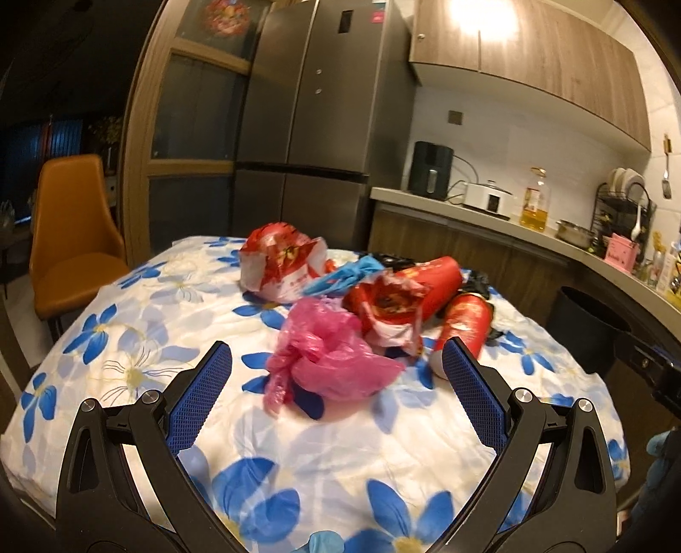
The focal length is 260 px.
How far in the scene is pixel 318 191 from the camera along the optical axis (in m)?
1.03

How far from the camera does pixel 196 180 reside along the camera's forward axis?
1091mm

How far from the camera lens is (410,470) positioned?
14.8 centimetres

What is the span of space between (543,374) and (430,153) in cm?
121.4

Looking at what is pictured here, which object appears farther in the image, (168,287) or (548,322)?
(548,322)

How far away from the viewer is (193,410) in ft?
0.23

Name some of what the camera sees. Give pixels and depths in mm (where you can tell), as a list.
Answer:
- pink plastic bag (327, 362): 167 mm
- flowered tablecloth (141, 335): 204 mm
- orange chair (72, 229)
- dark fridge (315, 119): 945 mm

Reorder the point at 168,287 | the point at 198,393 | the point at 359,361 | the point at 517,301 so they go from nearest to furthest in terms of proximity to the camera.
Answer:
the point at 198,393, the point at 359,361, the point at 168,287, the point at 517,301

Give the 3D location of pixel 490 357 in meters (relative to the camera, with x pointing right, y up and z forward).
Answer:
(0.204, -0.116, 0.290)

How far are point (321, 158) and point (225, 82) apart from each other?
2.443ft

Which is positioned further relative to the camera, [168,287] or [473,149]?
[473,149]

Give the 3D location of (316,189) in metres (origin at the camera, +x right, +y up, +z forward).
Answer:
(-0.089, 0.339, 1.033)

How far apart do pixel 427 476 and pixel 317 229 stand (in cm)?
100.8

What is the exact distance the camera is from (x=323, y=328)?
0.19 m

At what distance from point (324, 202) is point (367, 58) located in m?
0.65

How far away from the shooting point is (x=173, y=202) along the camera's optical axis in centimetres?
101.2

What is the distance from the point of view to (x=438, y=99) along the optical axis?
4.155ft

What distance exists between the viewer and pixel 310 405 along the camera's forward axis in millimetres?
188
